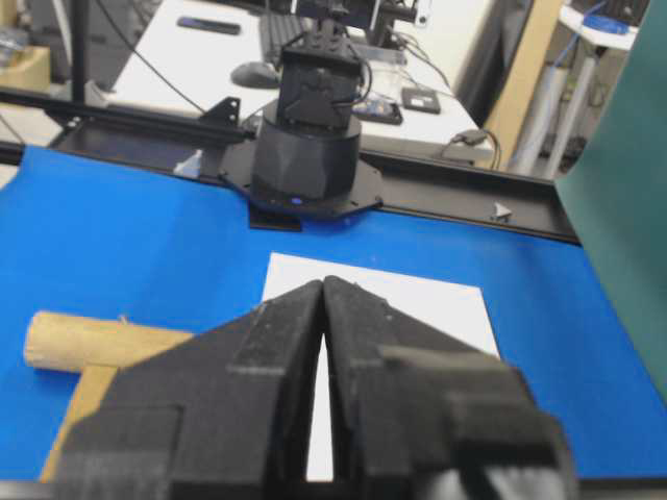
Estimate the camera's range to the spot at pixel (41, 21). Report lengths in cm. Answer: 280.8cm.
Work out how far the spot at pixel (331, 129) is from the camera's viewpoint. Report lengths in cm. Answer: 71.1cm.
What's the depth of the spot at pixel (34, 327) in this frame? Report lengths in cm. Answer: 49.9cm.
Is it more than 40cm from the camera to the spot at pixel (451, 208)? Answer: Yes.
